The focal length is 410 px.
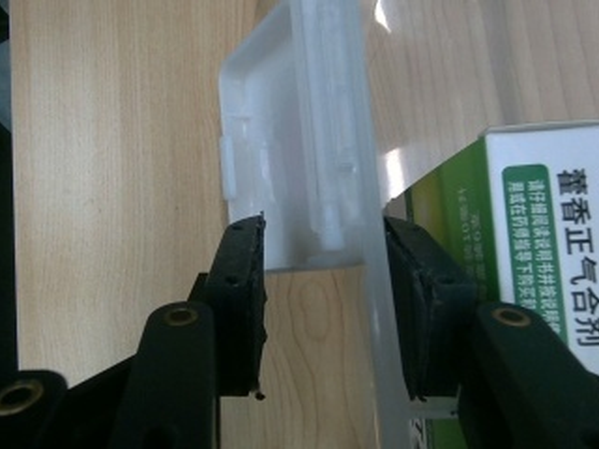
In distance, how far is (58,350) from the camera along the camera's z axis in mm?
170

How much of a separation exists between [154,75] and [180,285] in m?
0.095

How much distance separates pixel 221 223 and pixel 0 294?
158 millimetres

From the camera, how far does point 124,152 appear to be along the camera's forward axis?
0.586 ft

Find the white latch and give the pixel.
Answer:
[294, 159]

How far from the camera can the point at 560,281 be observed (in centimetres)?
7.9

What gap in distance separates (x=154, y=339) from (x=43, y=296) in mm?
141

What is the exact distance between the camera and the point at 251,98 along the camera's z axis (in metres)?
0.122

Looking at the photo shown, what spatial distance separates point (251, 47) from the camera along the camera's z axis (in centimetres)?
10.8

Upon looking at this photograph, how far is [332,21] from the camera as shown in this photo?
0.081 m

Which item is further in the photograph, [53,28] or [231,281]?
[53,28]

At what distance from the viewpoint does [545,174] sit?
0.081 meters

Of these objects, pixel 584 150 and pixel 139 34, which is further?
pixel 139 34

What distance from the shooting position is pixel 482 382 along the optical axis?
0.063 metres

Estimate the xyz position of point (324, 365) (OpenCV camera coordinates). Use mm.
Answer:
(10, 58, 168)

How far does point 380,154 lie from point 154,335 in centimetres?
13.6

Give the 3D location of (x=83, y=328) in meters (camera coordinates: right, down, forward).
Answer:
(-0.093, 0.045, 0.171)
